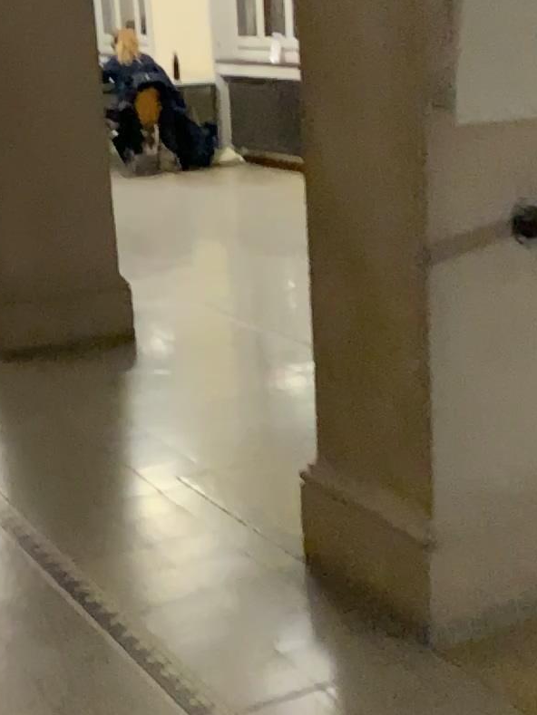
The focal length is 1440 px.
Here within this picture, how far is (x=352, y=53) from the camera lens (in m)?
3.16

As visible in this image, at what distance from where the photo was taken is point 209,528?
401 cm

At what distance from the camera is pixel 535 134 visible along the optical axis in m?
3.09

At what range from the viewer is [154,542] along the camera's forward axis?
3922mm

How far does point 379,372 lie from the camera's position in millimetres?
3249

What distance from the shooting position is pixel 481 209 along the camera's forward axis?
10.1 ft

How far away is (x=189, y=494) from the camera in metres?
4.28
